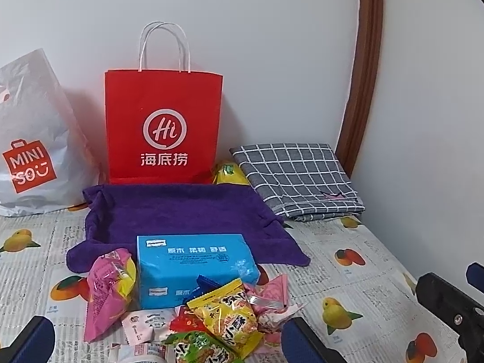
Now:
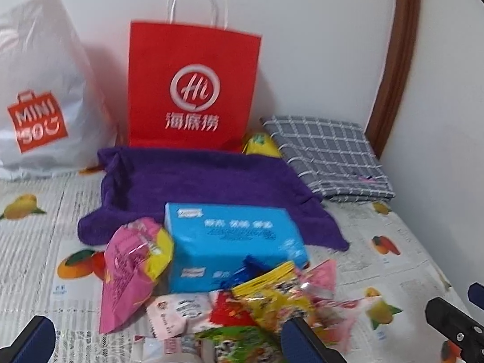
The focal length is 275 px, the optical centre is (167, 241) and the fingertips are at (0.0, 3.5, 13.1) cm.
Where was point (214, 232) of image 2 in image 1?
[175, 258]
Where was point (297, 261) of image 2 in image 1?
[248, 278]
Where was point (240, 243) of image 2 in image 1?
[197, 266]
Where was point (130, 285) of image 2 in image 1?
[106, 303]
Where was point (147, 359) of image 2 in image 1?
[121, 360]
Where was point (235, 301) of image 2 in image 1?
[190, 313]
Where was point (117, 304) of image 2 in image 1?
[96, 318]
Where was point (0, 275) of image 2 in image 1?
[3, 299]
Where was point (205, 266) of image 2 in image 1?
[167, 286]
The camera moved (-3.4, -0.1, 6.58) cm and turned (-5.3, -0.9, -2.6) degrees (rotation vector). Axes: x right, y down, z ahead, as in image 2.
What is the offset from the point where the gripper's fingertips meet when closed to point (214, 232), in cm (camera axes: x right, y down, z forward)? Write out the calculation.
Match in image 1: (175, 258)
Lens distortion: small
Corrected for the turn = (175, 258) rotated by (5.3, 0.9, 2.6) degrees = (179, 233)
Shift in x = 179 - 214 = -35 px
Pixels from centre = 179 - 167 = 12 px
Depth = (focal length · move right - pixels from centre · move ahead) / shift = (275 · (-3.4) - 12 · 6.58) / (-35) = (-935 - 78.96) / (-35) = -1013.96 / (-35) = 29.0 cm
Right of the camera = (x - centre x) · depth / focal length = (214 - 167) · 29.0 / 275 = 5.0 cm
Down from the camera = (y - centre y) · depth / focal length = (232 - 241) · 29.0 / 275 = -0.9 cm
From the fingertips = (right, down, depth) - fingertips = (5.0, -0.9, 29.0) - (0.0, 3.5, 13.1) = (5.0, -4.4, 15.9) cm
Is that point where the fingertips would close? no
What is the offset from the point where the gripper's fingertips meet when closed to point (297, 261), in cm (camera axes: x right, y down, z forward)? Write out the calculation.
Match in image 1: (248, 278)
Lens distortion: too large to triangulate
Depth by eye ≈ 27.7 cm
Right of the camera ≈ 14.3 cm
Down from the camera ≈ 2.2 cm
From the fingertips = (right, down, depth) - fingertips = (14.3, 2.2, 27.7) - (0.0, 3.5, 13.1) = (14.3, -1.3, 14.6) cm
Is that point where the fingertips would close? no
